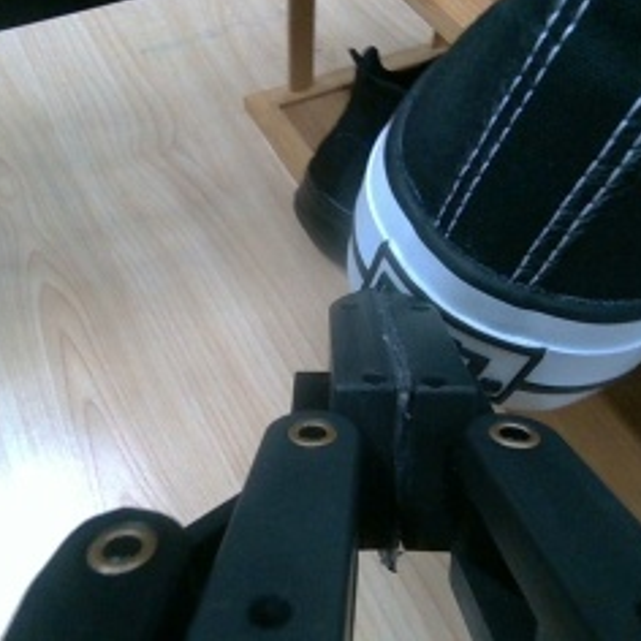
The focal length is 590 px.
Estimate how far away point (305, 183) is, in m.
0.361
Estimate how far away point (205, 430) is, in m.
0.323
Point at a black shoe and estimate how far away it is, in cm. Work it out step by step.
Position in the image: (327, 191)
Edge pixels: (312, 239), (385, 69)
Size in pixels = sqrt((385 - 312)^2 + (239 - 69)^2) = 185 px
Actual size ≈ 10.9 cm
Distance = focal length * actual size / size in pixels = 590 * 10.9 / 185 = 34.8 cm
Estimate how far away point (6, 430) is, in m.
0.318
